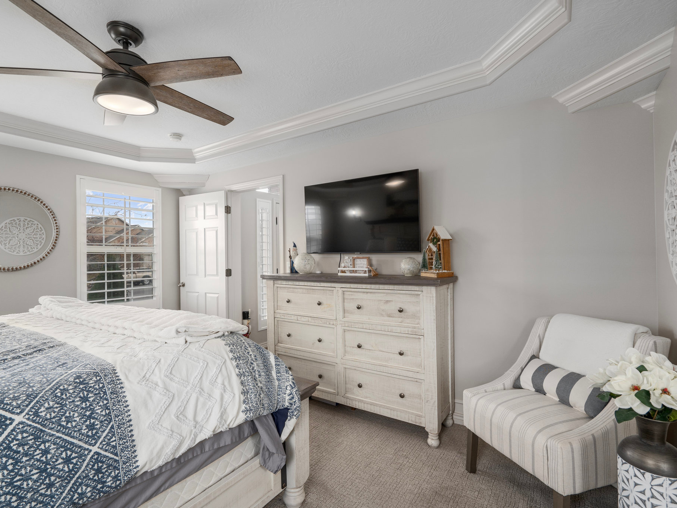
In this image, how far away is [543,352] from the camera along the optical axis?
2113 millimetres

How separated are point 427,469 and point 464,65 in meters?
2.51

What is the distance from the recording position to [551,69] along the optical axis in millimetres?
2015

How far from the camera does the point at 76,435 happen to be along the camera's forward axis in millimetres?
1040

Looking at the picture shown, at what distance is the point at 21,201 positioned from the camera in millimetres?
3218

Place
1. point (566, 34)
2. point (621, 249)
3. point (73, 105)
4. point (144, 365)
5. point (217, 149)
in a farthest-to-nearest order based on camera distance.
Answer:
1. point (217, 149)
2. point (73, 105)
3. point (621, 249)
4. point (566, 34)
5. point (144, 365)

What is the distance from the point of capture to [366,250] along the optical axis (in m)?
2.97

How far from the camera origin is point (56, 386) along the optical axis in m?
1.10

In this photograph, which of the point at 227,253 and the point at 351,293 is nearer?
the point at 351,293

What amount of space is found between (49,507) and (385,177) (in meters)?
2.62

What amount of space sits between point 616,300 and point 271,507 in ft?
7.76

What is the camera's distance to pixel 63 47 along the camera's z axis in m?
1.94

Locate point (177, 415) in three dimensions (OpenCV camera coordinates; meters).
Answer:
(-0.61, 0.61, 1.27)

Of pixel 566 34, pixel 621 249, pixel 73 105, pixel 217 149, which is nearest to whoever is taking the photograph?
pixel 566 34

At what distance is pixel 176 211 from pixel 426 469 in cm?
416

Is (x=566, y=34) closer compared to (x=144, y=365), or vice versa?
(x=144, y=365)

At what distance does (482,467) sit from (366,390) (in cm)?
86

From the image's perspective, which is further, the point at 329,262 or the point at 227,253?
the point at 227,253

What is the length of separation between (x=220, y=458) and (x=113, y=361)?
1.95 feet

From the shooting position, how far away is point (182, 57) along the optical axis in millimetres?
2078

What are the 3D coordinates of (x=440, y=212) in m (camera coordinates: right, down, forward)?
(0.82, -0.34, 2.76)

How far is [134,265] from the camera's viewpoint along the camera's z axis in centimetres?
410

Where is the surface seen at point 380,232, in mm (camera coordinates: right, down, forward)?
(352, -181, 2892)
